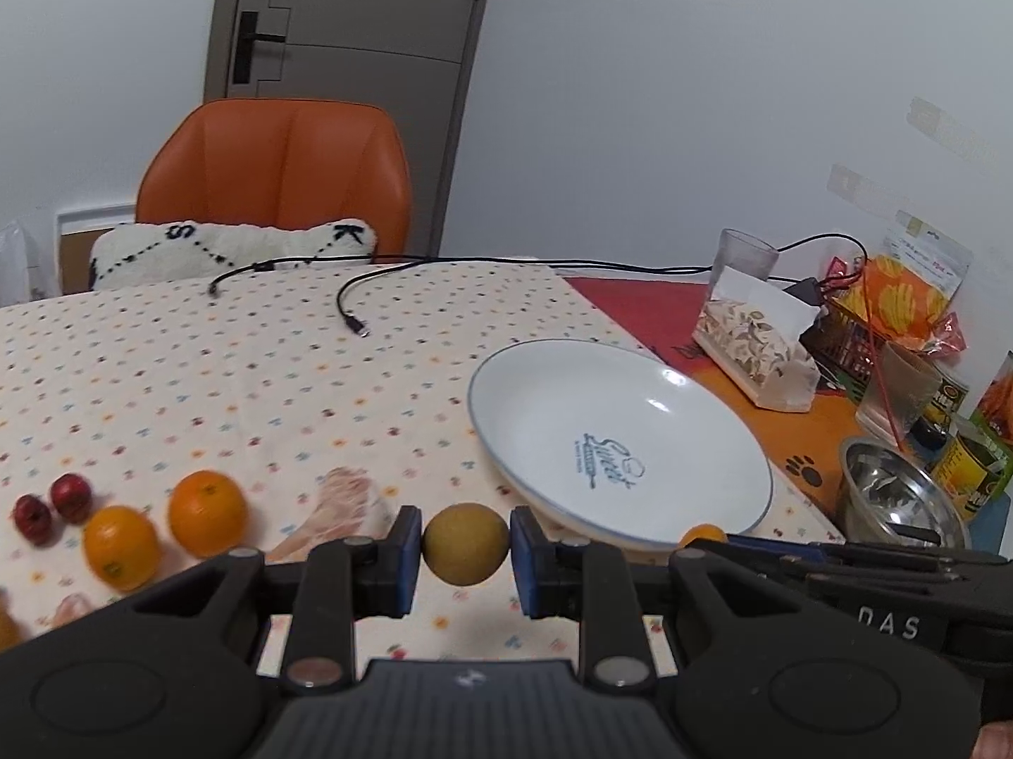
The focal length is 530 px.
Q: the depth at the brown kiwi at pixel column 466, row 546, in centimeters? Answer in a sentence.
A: The distance from the camera to the brown kiwi at pixel column 466, row 546 is 14.7 cm.
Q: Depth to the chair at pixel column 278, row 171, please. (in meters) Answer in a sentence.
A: The chair at pixel column 278, row 171 has a depth from the camera of 0.803 m.
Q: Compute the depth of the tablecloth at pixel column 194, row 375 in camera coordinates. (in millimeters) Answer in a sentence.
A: From where the picture was taken, the tablecloth at pixel column 194, row 375 is about 341 mm away.
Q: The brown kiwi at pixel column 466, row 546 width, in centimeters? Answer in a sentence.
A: The width of the brown kiwi at pixel column 466, row 546 is 2.6 cm.
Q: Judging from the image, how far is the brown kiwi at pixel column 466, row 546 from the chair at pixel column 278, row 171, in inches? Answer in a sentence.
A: The actual distance between the brown kiwi at pixel column 466, row 546 and the chair at pixel column 278, row 171 is close to 33.5 in.
